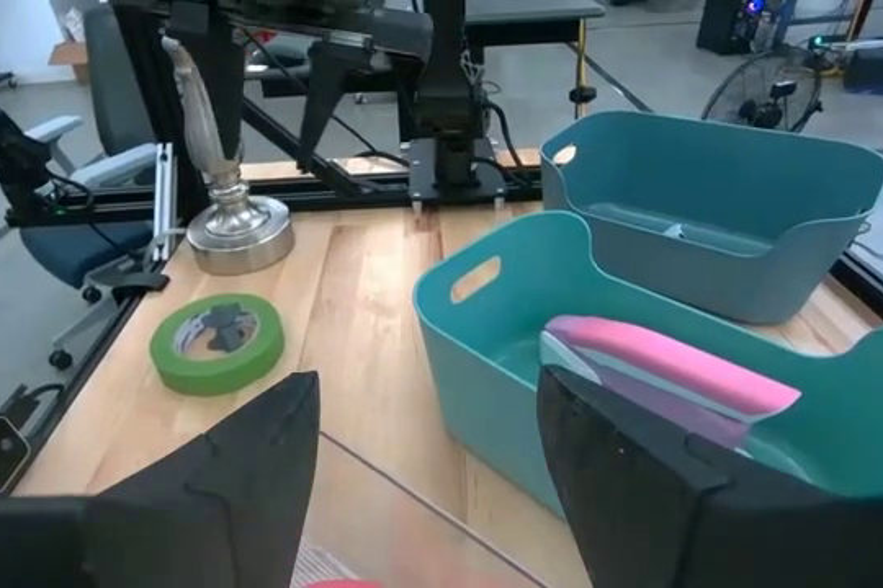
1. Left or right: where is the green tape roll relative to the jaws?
Left
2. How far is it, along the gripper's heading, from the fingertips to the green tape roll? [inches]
Around 11.8 inches
